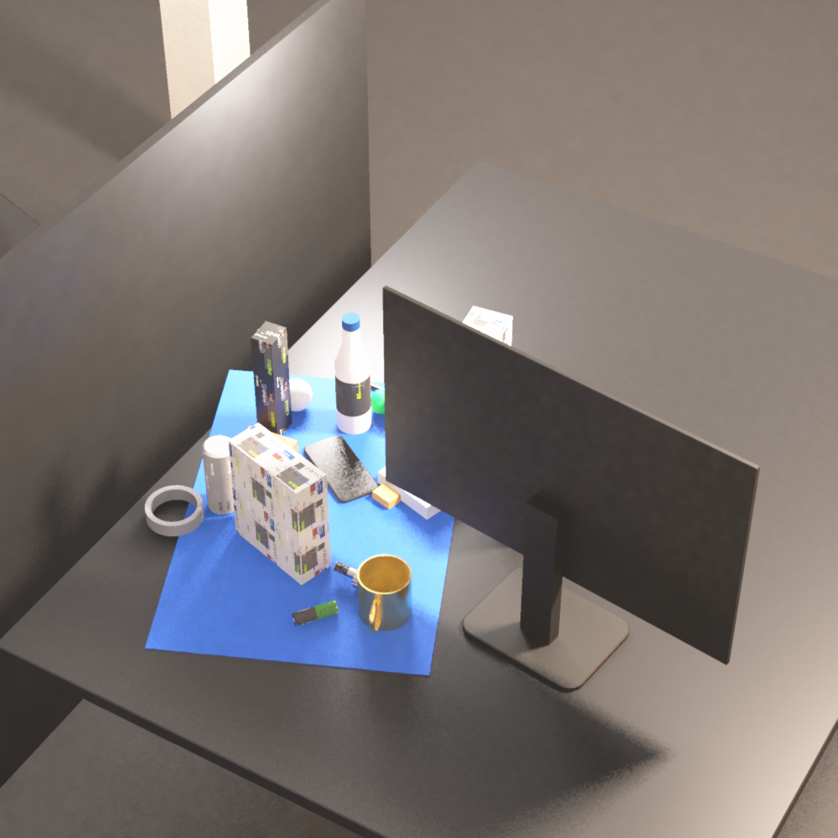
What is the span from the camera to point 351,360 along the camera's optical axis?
327.4 cm

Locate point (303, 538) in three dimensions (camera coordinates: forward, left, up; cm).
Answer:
(305.1, 17.8, -18.4)

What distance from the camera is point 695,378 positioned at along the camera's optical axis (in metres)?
3.484

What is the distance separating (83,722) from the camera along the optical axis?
12.599 ft

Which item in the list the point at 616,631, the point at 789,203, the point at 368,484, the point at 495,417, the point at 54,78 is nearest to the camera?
the point at 495,417

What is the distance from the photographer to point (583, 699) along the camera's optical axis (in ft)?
9.649

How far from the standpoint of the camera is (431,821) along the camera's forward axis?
2776 millimetres

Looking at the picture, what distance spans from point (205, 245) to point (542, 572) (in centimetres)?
111.6

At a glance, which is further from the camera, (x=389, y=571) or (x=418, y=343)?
(x=389, y=571)

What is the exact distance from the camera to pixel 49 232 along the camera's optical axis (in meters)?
3.240

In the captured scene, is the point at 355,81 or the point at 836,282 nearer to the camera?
the point at 836,282

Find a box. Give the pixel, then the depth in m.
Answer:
(280,503), 3.032 m

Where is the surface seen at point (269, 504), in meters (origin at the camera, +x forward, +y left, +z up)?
(3.062, 0.232, -0.132)

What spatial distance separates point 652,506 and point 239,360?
4.721 ft

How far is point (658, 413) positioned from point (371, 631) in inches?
28.51

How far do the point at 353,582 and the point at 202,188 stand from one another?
2.974 feet

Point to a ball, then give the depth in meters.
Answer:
(299, 395), 3.380 meters

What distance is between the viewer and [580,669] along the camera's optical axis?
2972 mm

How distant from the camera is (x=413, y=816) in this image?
9.129ft
